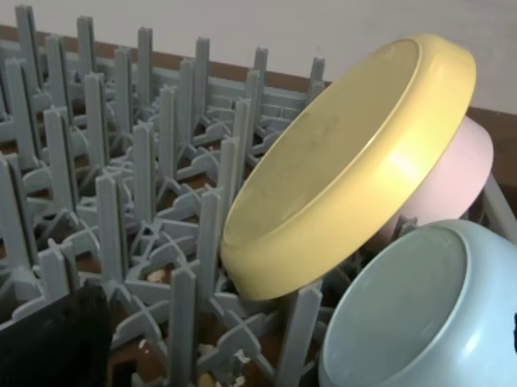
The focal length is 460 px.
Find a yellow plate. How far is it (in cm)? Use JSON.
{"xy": [344, 166], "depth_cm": 19.0}
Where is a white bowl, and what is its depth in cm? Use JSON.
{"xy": [419, 340], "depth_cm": 15.5}
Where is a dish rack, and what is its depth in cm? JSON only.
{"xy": [61, 161], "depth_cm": 28.7}
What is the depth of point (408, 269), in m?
0.191
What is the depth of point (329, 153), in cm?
21.8
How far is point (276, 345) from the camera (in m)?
0.261
